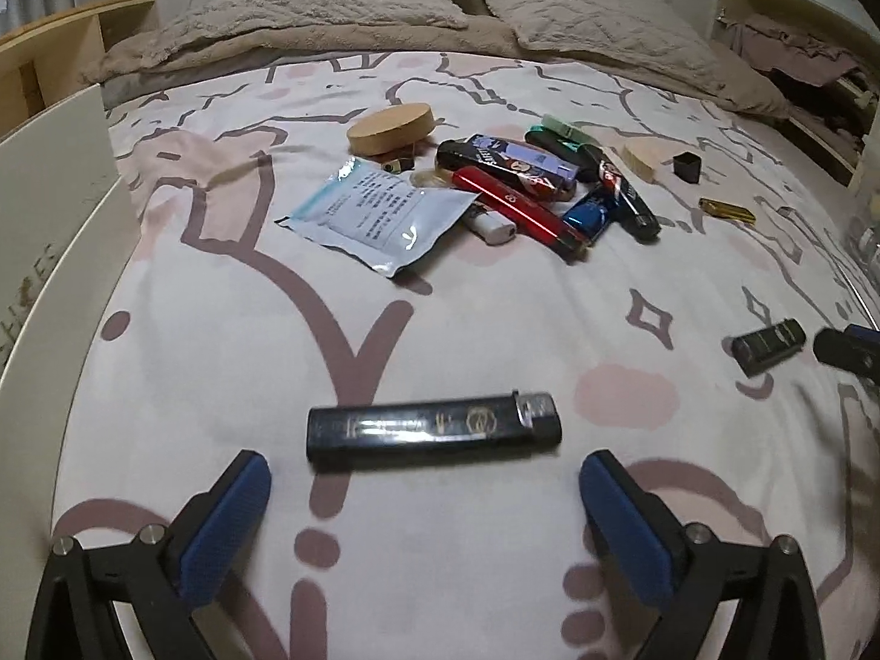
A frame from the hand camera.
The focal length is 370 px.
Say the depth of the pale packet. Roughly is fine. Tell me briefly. 18 cm from the camera.
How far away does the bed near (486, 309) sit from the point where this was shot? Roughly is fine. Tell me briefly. Estimated at 15 cm.
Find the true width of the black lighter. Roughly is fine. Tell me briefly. It measures about 2 cm.
